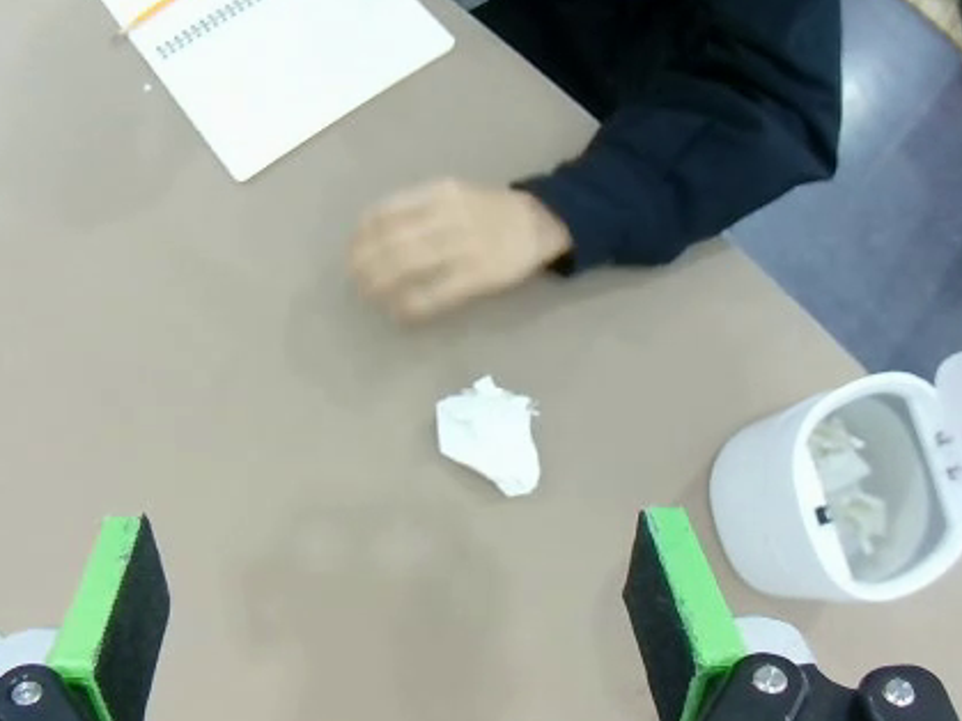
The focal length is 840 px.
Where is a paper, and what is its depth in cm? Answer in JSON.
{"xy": [490, 435], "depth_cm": 56.9}
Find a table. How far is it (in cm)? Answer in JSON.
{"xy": [12, 292], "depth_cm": 56.6}
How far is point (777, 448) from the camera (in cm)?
49.1
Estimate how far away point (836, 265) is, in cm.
167.3
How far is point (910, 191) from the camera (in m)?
1.749
